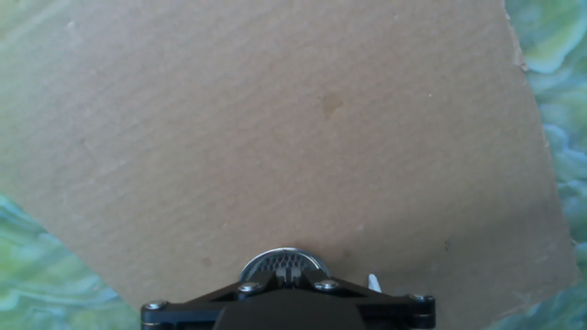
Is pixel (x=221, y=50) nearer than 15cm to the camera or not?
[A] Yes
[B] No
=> [B]
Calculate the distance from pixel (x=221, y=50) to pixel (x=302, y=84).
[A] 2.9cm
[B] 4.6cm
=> [B]
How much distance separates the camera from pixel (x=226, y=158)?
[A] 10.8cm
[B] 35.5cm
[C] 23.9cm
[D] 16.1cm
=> [C]
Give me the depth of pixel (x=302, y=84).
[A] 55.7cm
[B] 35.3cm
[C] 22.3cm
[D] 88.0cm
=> [C]
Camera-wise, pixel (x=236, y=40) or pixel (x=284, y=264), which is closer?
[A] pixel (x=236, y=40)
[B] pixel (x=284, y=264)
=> [A]
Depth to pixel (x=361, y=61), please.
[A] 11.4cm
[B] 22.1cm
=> [B]
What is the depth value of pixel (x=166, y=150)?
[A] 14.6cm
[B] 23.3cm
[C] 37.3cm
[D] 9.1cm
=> [B]
